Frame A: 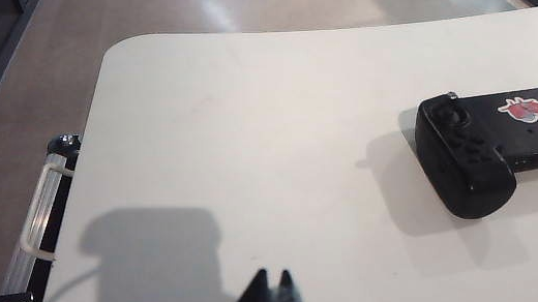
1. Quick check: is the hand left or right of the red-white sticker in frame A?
left
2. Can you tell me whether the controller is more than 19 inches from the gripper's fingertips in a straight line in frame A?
no
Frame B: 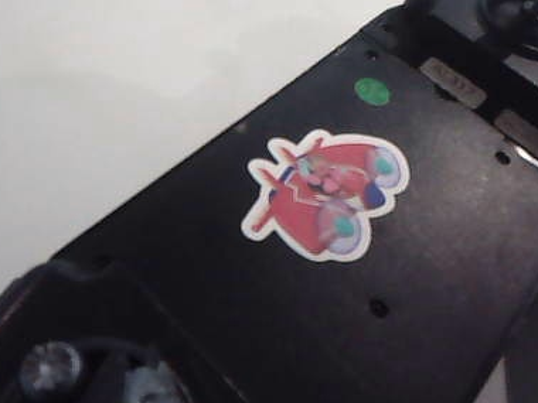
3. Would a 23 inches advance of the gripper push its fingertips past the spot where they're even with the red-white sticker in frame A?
yes
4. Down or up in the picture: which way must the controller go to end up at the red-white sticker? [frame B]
up
